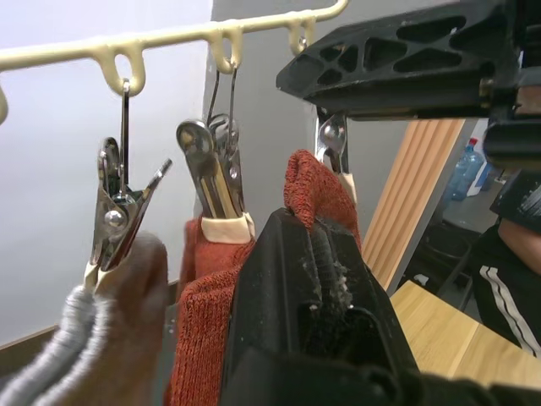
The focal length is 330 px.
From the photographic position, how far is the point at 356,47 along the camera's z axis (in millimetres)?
101

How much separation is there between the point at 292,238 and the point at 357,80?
5.5 cm

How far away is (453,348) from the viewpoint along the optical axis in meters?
0.38

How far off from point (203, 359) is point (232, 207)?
0.05 metres

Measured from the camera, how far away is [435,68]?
0.277 ft

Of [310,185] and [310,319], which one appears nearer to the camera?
[310,319]

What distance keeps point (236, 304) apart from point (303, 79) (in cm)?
8.1

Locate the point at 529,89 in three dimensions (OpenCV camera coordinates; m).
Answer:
(0.060, -0.026, 0.075)

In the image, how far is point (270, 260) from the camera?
0.07m

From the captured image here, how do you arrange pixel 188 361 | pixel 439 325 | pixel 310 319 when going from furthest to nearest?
1. pixel 439 325
2. pixel 188 361
3. pixel 310 319

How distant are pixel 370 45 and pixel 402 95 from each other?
1.9 cm

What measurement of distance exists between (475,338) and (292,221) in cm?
41.6

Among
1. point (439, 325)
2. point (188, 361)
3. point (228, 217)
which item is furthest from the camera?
point (439, 325)

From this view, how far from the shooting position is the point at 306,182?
96mm

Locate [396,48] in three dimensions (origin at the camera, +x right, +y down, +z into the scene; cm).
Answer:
(3.7, -4.3, 9.3)

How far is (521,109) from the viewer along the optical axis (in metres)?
0.08

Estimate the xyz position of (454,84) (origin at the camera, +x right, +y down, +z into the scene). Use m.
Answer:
(0.048, -0.030, 0.083)

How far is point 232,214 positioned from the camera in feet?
0.40

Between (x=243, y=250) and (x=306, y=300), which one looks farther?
(x=243, y=250)

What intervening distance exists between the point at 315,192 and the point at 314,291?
39 mm

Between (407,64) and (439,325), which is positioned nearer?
(407,64)

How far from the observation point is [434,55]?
0.09 metres

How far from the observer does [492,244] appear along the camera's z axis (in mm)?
874
